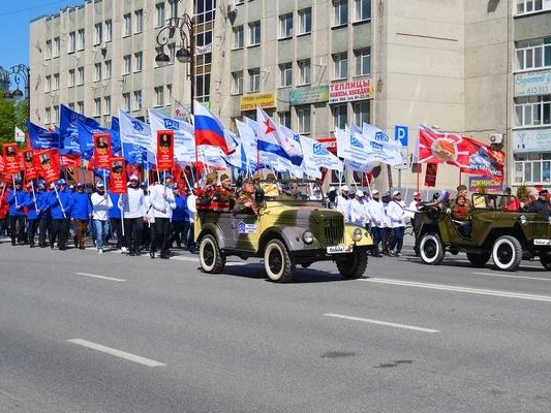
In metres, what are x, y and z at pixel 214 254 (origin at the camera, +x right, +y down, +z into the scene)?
(-1.08, 0.85, 16.38)

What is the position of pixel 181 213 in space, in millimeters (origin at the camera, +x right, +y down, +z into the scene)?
(-2365, 169, 23208)

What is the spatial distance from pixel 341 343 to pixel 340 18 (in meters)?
42.7

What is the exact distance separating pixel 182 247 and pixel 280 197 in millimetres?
10394

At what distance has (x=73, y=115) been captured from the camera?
2809 cm

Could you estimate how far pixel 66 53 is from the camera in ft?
250

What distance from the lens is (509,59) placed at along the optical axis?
149ft

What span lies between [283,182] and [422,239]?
5.42 metres

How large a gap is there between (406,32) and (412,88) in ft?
9.40

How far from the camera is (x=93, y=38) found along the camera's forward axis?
72.5 meters

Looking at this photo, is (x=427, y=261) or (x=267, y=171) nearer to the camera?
(x=427, y=261)

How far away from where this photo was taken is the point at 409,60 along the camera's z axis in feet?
157

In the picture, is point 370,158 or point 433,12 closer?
point 370,158

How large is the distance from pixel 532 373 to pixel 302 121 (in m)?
45.5

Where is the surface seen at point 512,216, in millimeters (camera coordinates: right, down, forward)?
(4750, 197, 18604)

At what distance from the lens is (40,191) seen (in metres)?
26.1

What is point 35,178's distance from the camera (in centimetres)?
2846

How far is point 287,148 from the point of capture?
89.8ft

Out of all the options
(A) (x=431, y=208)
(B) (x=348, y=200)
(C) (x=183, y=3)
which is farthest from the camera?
(C) (x=183, y=3)

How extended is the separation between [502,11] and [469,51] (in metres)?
3.25

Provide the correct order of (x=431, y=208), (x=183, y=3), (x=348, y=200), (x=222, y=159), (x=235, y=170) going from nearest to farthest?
(x=431, y=208), (x=348, y=200), (x=222, y=159), (x=235, y=170), (x=183, y=3)

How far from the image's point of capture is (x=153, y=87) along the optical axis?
6484 cm
